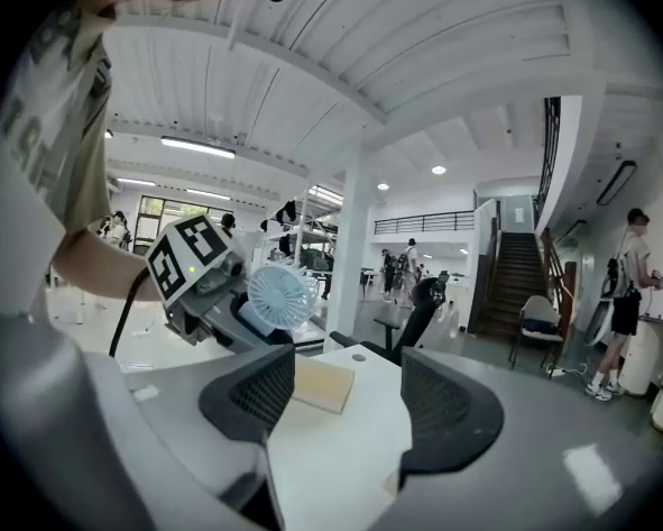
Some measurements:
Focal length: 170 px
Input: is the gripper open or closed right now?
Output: The gripper is open.
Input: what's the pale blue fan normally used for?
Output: Blowing air to cool people
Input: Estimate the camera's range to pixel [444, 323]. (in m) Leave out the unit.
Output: 2.69
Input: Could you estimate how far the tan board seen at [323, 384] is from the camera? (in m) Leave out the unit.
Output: 0.40
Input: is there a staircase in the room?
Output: Yes, there's a staircase toward the right side of the room.
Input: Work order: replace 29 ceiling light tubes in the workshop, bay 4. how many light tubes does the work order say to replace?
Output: The work order says to replace 29 light tubes.
